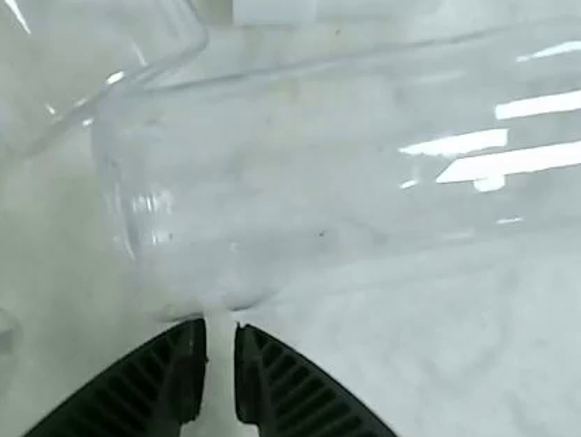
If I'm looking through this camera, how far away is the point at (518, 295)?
Around 16.5 centimetres.
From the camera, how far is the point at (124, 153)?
Around 15.1 centimetres.
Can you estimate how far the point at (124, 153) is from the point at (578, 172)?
Around 11.2 centimetres.
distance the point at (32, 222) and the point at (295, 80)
Around 7.3 centimetres.
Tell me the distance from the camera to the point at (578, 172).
Around 16.4 centimetres.
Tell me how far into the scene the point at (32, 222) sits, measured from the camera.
Around 14.9 centimetres.
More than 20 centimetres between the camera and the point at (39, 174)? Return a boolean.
False
